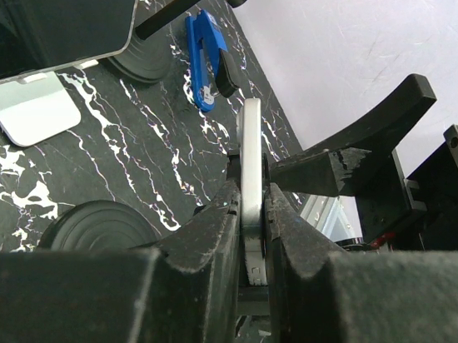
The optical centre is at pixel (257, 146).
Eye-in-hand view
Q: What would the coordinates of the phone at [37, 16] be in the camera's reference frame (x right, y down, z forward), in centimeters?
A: (-14.1, -8.4, 22.8)
